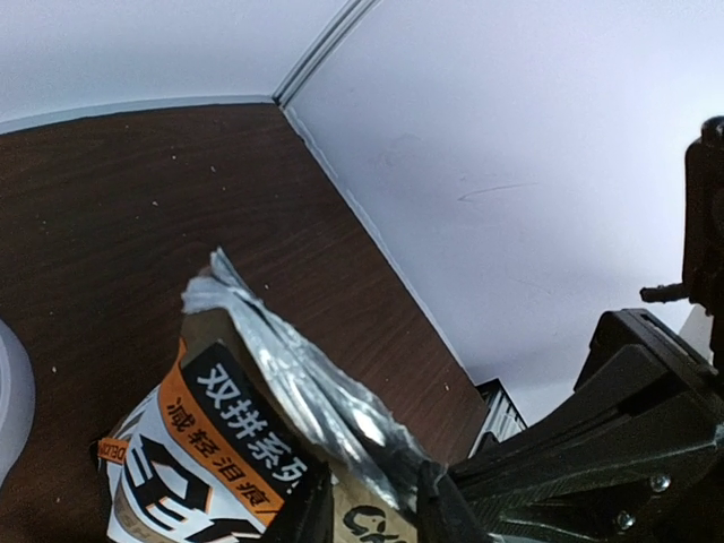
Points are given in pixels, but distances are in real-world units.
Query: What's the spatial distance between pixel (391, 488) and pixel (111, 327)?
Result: about 332mm
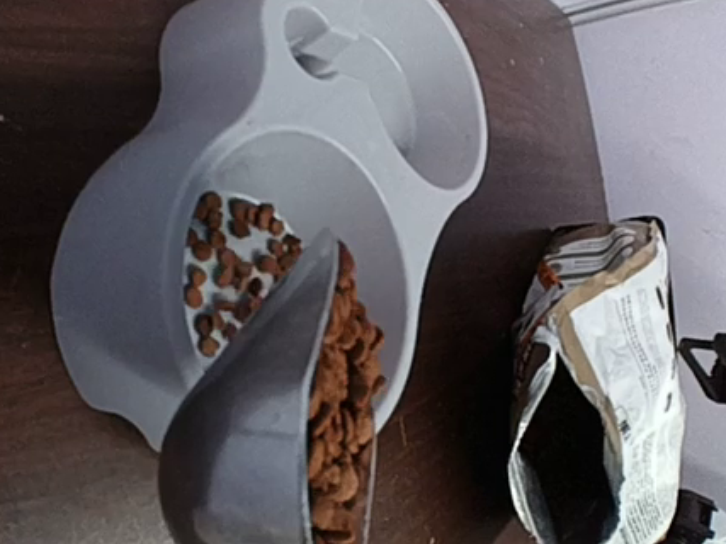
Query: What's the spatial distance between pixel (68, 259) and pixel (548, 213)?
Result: about 511mm
